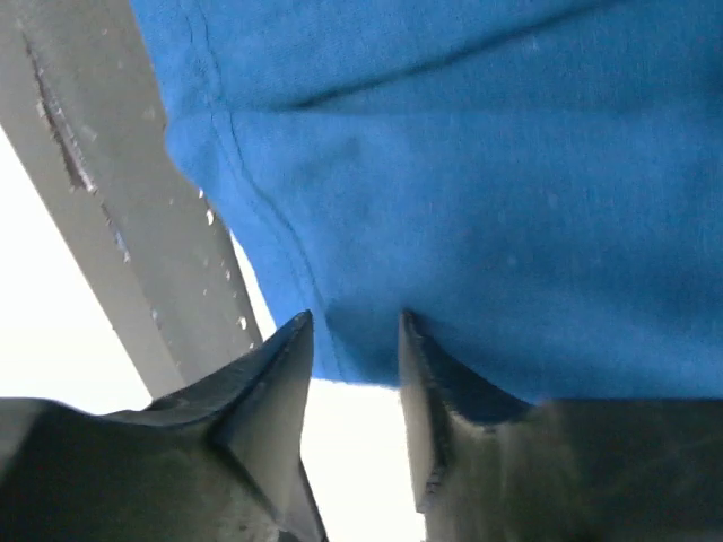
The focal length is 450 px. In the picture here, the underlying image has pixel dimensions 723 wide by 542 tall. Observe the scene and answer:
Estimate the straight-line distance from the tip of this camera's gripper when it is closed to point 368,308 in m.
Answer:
0.010

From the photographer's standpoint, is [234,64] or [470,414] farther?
[234,64]

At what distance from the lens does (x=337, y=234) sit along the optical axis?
0.132 meters

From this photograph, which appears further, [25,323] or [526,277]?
[25,323]

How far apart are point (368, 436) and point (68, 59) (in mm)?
192

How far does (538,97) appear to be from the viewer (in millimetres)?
92

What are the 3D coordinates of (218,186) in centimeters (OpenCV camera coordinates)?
(-4.9, -2.7, 14.4)

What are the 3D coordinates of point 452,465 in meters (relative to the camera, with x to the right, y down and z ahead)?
(0.011, 0.026, 0.057)

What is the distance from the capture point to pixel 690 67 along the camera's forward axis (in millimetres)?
78

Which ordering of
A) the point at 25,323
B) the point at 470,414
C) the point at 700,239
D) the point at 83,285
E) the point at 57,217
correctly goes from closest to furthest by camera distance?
the point at 470,414
the point at 700,239
the point at 57,217
the point at 83,285
the point at 25,323

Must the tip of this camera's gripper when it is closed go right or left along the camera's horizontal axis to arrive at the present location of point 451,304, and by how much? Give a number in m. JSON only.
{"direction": "right", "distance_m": 0.028}

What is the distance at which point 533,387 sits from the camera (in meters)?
0.128

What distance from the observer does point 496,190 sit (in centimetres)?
10.5

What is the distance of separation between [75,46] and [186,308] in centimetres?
11.5

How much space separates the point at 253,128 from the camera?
0.411 feet

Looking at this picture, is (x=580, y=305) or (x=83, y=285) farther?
(x=83, y=285)

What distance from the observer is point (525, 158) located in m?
0.099

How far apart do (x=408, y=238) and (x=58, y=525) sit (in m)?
0.097

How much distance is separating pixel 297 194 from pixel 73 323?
25.0 cm

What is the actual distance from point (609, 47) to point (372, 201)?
6.4 centimetres

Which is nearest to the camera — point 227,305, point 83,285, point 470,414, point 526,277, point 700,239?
point 470,414

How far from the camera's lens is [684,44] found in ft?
0.253

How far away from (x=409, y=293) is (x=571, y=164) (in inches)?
2.23

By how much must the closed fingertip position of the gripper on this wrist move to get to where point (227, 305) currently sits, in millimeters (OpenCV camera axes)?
(-59, -2, 49)

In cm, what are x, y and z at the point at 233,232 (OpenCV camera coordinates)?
(-4.8, -1.3, 15.6)

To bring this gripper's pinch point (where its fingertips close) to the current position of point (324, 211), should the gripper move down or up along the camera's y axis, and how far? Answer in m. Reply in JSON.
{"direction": "up", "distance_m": 0.035}

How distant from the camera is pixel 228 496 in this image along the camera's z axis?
0.223 ft
